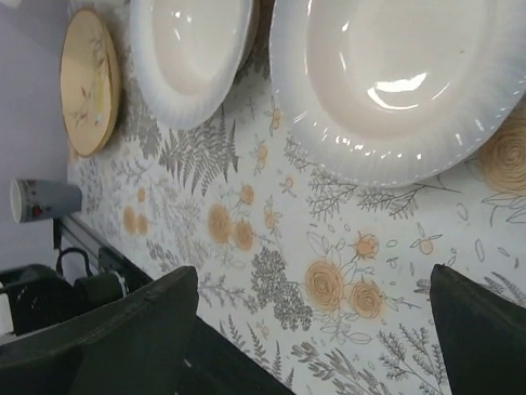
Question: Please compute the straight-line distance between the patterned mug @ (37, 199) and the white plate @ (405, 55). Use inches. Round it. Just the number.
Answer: 24

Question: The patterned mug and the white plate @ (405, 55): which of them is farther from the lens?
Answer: patterned mug

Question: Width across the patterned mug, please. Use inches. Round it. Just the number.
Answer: 2

